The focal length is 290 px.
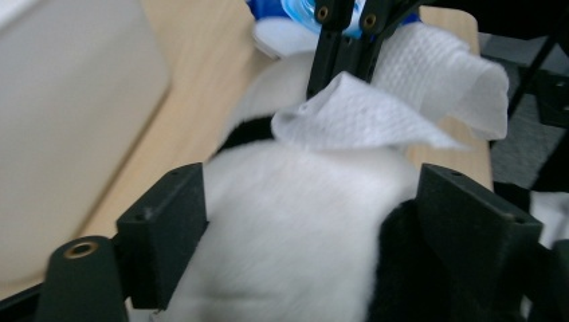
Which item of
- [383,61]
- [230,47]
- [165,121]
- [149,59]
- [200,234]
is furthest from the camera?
[230,47]

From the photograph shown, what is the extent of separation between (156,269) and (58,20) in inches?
7.93

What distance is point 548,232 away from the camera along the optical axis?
306 mm

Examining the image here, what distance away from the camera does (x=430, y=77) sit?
0.123 metres

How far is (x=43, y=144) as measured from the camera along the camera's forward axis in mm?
191

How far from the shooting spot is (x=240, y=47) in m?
0.375

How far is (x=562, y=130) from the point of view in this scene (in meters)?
1.072

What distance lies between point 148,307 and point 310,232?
0.058 meters

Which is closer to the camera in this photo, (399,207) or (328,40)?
(399,207)

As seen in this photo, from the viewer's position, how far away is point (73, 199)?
22.3cm

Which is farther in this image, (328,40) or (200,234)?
(328,40)

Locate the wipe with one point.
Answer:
[375, 106]

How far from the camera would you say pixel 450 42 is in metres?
0.118

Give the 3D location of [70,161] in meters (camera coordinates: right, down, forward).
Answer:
(-0.159, 0.000, 0.214)

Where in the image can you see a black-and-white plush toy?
(295,235)

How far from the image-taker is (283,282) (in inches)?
4.06

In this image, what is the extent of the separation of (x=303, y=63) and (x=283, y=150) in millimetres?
63

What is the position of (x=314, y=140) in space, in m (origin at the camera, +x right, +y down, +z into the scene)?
(0.012, -0.008, 0.118)

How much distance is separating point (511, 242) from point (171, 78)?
35.9cm
